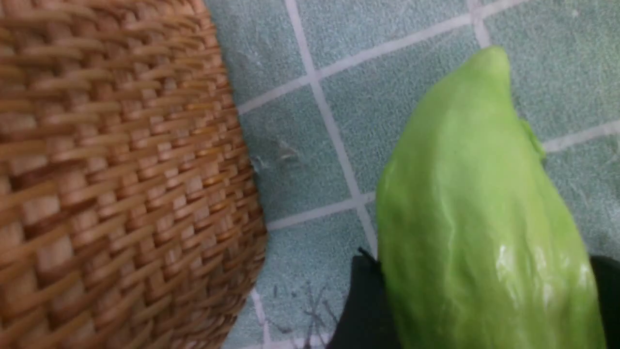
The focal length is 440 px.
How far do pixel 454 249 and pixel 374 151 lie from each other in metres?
0.052

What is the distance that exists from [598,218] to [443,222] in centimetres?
5.9

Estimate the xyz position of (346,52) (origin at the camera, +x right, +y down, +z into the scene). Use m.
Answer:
(0.010, -0.038, 0.130)

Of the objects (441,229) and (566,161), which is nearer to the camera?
(441,229)

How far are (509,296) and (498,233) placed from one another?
0.45 inches

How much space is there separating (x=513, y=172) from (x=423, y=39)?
0.055 meters

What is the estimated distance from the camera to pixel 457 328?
8.3 centimetres

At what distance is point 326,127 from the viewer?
13.4 cm

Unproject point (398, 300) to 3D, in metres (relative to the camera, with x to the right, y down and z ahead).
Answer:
(0.018, 0.026, 0.092)

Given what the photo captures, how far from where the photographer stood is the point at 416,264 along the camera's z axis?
0.294ft

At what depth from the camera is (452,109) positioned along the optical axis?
0.094 m

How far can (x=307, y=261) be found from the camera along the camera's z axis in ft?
0.462

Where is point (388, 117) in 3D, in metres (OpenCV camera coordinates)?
(0.022, -0.018, 0.128)

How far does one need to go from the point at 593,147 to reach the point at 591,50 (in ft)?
0.082

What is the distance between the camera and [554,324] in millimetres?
81

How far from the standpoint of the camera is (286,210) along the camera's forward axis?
0.461 ft

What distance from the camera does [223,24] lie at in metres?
0.140

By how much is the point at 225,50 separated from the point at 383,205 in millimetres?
76

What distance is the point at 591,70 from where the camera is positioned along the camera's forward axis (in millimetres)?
113

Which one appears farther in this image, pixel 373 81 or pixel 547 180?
pixel 373 81

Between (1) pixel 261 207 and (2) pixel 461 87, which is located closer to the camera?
(2) pixel 461 87
